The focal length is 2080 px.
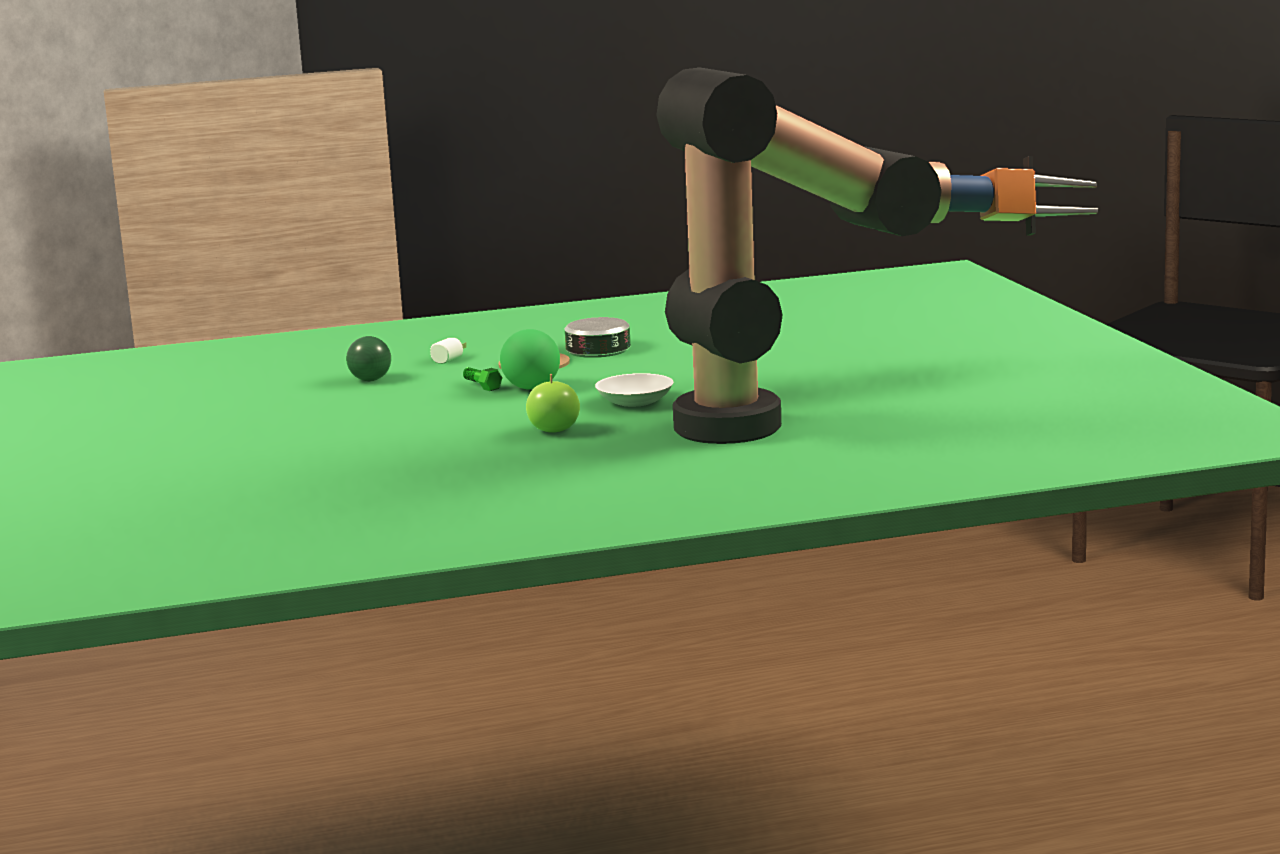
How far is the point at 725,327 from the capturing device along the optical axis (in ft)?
7.371

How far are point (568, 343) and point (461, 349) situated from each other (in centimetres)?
14.0

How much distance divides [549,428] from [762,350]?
10.20 inches

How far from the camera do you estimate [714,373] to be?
7.501ft

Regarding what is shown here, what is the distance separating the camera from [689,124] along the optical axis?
7.224 ft

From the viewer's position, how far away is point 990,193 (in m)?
2.452

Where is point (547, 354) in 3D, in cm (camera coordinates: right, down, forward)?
(-11.2, -8.7, 250.8)

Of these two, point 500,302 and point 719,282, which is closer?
point 719,282

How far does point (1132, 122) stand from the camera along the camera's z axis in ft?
15.151

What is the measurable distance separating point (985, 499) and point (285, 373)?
1.018 metres

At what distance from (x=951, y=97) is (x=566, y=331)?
245.5 cm

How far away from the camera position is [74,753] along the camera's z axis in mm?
3570

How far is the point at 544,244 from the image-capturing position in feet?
19.365

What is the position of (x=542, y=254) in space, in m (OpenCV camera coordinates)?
(-0.278, -0.491, 5.918)

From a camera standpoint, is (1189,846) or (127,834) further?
(127,834)

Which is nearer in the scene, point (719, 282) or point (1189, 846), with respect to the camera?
point (719, 282)

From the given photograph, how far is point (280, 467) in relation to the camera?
2.282m
